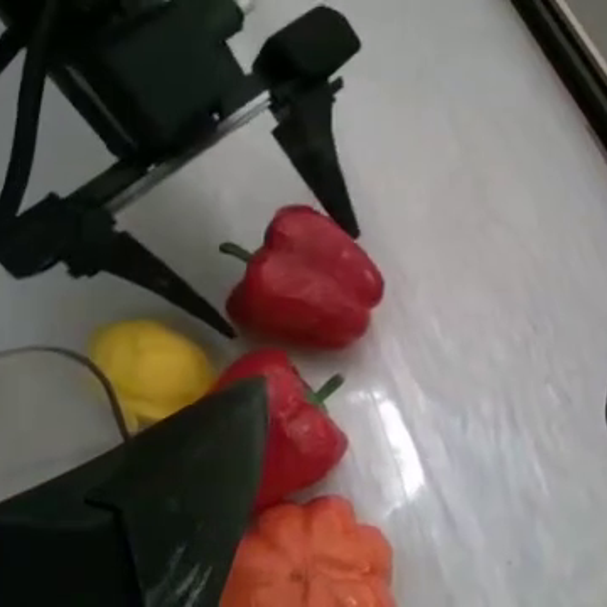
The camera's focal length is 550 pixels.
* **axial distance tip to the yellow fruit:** 13.9 centimetres
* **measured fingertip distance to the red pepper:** 18.2 centimetres
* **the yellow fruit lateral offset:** 12.3 centimetres to the left
